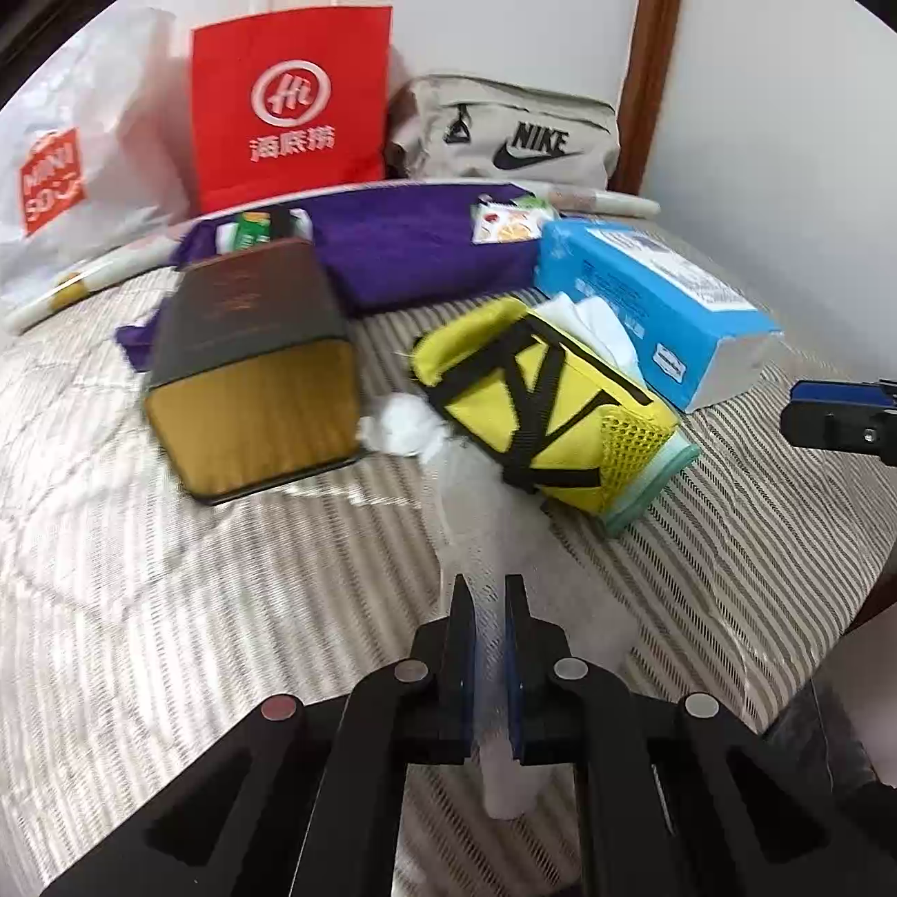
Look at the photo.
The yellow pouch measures 10.2 cm across.
